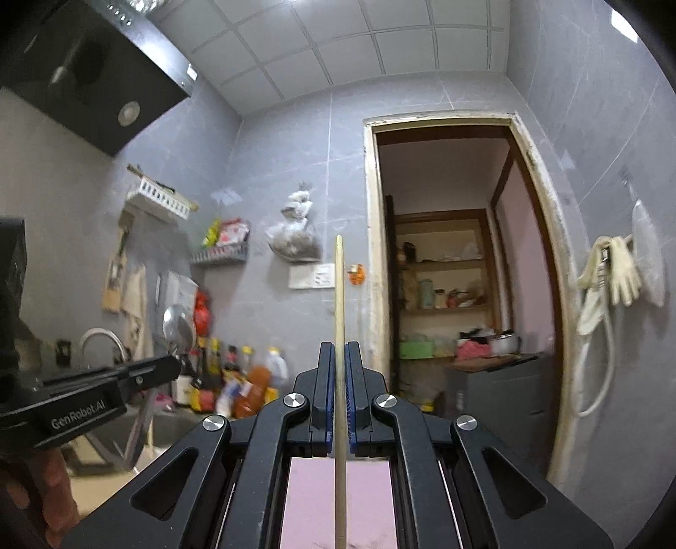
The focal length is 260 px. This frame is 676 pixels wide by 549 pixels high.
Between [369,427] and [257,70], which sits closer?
[369,427]

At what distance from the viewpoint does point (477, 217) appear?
194.4cm

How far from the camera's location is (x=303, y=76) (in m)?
1.065

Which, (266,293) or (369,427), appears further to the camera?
(266,293)

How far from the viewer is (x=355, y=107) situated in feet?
3.479

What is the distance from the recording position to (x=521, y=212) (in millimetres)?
1262

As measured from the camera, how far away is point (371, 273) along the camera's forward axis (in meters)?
0.864

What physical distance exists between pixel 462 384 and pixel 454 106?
1293 mm

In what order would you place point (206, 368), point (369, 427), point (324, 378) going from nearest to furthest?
point (369, 427)
point (324, 378)
point (206, 368)

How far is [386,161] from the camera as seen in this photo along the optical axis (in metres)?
1.794

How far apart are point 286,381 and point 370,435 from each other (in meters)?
0.782

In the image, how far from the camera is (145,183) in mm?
649

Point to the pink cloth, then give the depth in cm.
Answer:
(313, 498), 31.5 cm

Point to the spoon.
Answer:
[178,327]

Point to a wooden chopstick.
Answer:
[339,292]

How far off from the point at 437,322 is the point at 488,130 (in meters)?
1.497

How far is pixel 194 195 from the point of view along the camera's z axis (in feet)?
3.319

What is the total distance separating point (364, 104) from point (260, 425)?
4.431ft

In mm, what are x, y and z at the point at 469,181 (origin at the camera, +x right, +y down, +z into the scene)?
(1145, -855, 1888)

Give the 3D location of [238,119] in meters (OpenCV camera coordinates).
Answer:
(-0.594, -0.993, 1.289)
